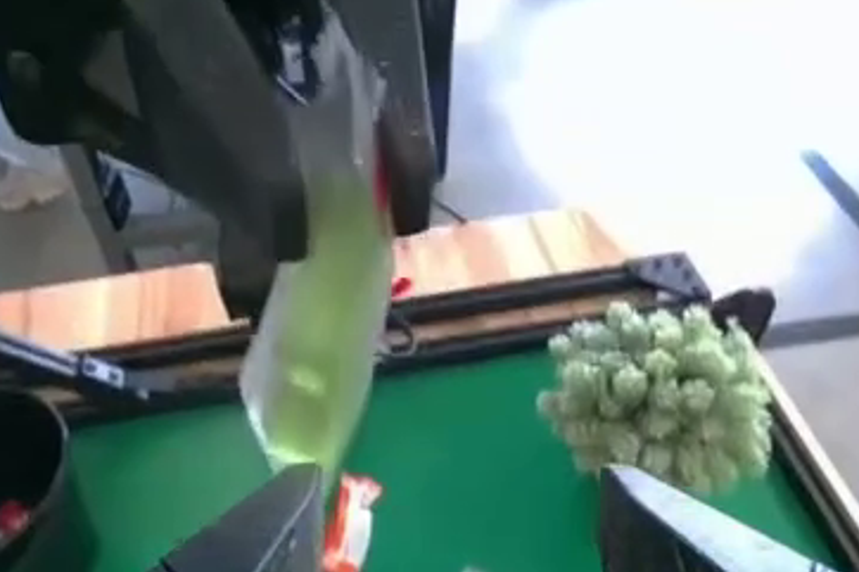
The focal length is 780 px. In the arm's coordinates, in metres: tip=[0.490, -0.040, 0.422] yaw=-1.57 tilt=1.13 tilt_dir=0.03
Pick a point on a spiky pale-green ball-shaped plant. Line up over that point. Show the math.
Spiky pale-green ball-shaped plant: pixel (660, 397)
Spot straight below the gripper: below the image
Error right in the image ≈ 0.135 m
Error up in the image ≈ 0.270 m
Image right, in the arm's axes = (cos(yaw), sin(yaw)) = (cos(-1.57), sin(-1.57)) = (0.001, -1.000)
Image up, in the arm's axes = (-sin(yaw), cos(yaw)) = (1.000, 0.001)
Move = error right × image right + error up × image up = 0.135 × (0.001, -1.000) + 0.270 × (1.000, 0.001) = (0.270, -0.135) m
New position = tip + move = (0.490, -0.040) + (0.270, -0.135) = (0.760, -0.175) m
Length of the move = √(0.270² + (-0.135)²) = 0.302 m
Lined up to begin with (within 0.02 m)? 0.302 ≥ 0.02, so no
